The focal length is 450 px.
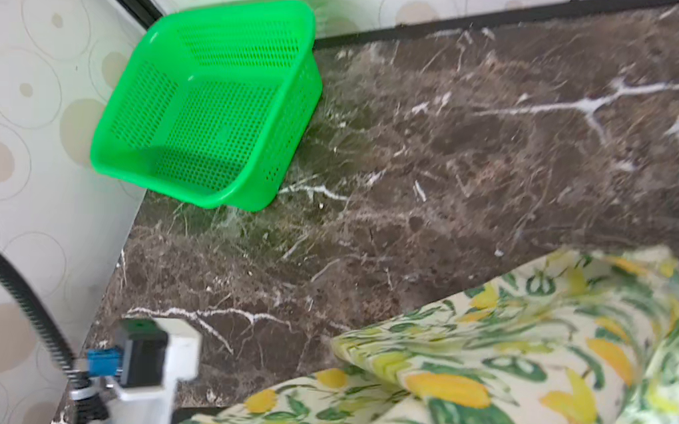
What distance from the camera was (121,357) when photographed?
0.224m

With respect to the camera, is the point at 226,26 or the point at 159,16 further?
the point at 159,16

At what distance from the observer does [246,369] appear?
0.503 m

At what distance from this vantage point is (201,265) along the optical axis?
0.603 metres

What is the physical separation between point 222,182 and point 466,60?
1.114 ft

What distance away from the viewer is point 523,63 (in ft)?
1.704

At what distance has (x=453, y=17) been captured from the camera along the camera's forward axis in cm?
61.5

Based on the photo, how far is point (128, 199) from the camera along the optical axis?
773 millimetres

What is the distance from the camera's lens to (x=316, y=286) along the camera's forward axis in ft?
1.676

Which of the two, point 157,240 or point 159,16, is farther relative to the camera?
point 159,16

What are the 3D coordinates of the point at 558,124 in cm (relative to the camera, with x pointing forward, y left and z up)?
(47.4, -19.9, 7.2)

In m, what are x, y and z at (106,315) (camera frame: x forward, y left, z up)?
(0.652, 0.373, -0.153)

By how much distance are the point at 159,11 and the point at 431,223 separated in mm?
596

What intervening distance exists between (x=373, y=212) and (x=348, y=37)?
27.0cm

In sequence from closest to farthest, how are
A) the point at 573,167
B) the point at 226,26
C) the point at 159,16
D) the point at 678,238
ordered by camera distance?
the point at 678,238 → the point at 573,167 → the point at 226,26 → the point at 159,16

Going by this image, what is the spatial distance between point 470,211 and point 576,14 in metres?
0.214

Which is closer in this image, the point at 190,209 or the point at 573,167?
the point at 573,167

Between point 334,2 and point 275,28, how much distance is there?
0.095 meters

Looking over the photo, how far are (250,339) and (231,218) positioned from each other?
0.564 feet

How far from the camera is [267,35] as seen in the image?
633mm

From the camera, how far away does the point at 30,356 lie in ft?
2.079

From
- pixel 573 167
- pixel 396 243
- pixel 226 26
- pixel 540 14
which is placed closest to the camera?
pixel 573 167

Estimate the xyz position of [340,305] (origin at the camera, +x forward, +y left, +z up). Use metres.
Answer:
(0.488, 0.001, -0.097)
